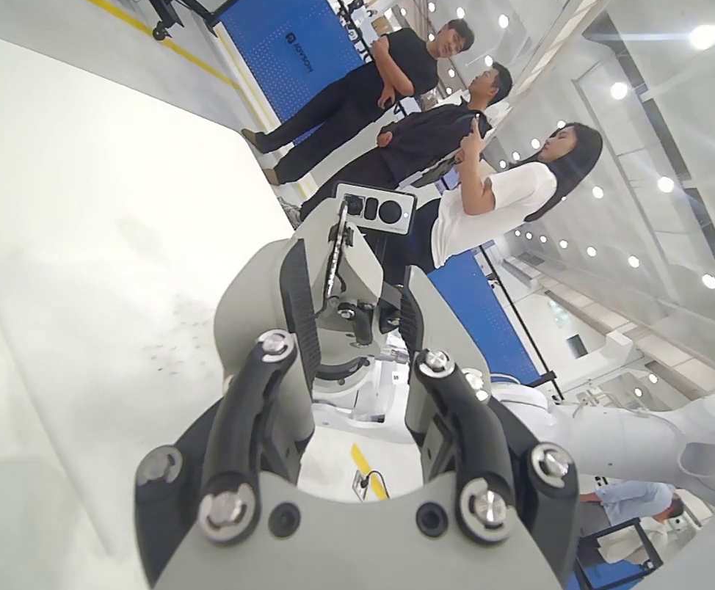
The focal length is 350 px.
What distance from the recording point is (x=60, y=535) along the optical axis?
199 mm

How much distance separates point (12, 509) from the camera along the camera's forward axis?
184 mm

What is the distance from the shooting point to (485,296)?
3.162 m

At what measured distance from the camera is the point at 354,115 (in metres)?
2.187

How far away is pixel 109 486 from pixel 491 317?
3.269 m

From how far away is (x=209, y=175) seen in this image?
0.520m

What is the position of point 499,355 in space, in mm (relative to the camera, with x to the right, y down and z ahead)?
(1324, 565, 3253)

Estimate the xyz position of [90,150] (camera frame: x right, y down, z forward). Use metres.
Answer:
(-0.267, -0.143, 0.338)

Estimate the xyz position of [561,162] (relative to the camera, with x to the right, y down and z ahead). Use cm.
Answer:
(77.8, -50.2, 127.3)

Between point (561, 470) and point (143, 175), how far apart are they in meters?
0.464

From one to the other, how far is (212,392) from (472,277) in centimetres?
304.9

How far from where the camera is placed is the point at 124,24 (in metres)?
1.811

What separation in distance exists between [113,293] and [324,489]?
327 mm

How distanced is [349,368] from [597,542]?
90.24 inches

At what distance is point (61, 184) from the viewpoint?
29.4cm

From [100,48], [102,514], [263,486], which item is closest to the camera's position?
[263,486]

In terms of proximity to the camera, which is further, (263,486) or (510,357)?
(510,357)

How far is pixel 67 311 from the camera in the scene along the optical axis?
259 millimetres

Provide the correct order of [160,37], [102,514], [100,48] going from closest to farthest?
[102,514] < [100,48] < [160,37]

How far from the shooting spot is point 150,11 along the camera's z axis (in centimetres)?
215.2

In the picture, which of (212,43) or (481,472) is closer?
(481,472)

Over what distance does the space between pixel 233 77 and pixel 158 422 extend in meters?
3.485

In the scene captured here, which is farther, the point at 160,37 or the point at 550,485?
the point at 160,37
